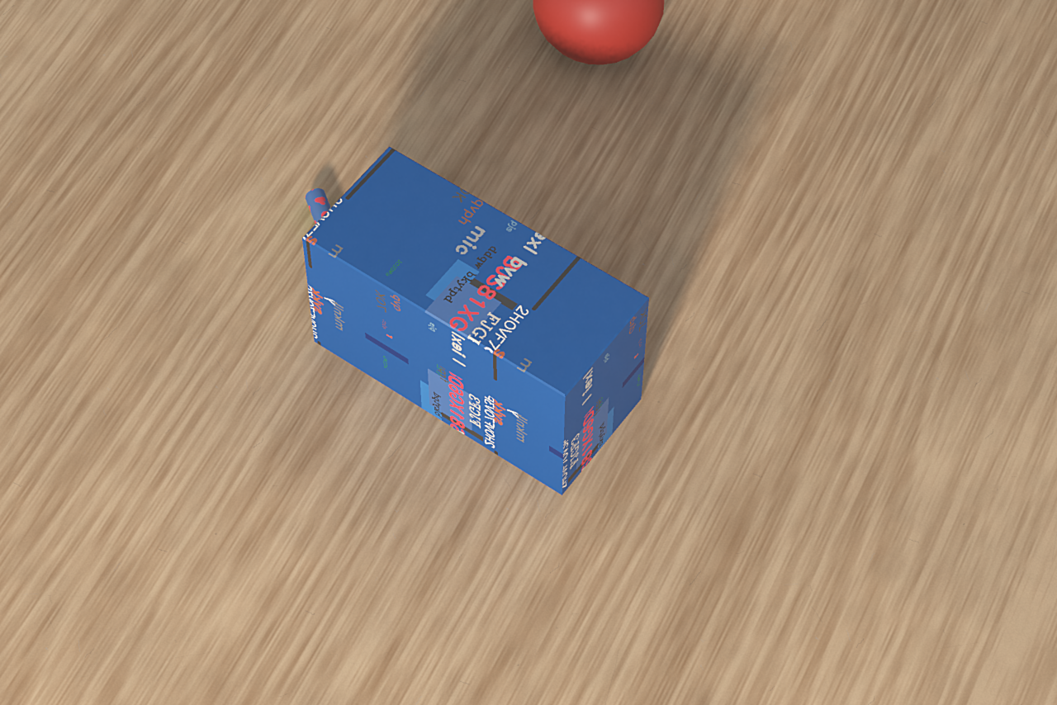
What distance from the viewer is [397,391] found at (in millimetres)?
1240

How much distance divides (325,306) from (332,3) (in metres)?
0.231

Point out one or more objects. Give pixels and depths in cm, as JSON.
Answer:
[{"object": "box", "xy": [476, 318], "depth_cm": 116.0}]

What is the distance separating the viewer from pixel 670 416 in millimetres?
1236

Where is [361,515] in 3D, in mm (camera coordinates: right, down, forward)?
(-79, 77, 1204)

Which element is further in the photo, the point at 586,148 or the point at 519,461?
the point at 586,148

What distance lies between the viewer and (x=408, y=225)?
46.79 inches

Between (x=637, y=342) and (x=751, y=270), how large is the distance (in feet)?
0.397

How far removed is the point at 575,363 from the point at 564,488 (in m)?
0.085

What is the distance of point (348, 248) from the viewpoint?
1.181 m

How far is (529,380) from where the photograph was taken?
1147mm

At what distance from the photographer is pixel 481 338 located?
115.4cm

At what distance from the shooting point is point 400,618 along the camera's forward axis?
46.23 inches

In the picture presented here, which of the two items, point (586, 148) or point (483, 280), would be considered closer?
point (483, 280)

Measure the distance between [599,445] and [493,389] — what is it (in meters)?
0.074

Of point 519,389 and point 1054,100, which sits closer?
point 519,389

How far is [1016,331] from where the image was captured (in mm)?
1264

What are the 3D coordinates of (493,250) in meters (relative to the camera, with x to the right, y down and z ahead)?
(-0.016, -0.047, 1.181)
